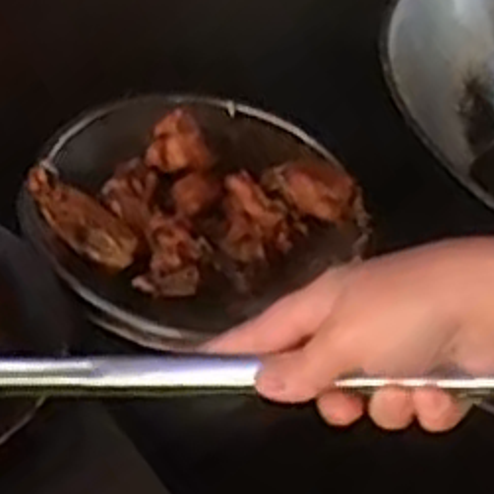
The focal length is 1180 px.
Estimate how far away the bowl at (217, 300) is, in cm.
83.2
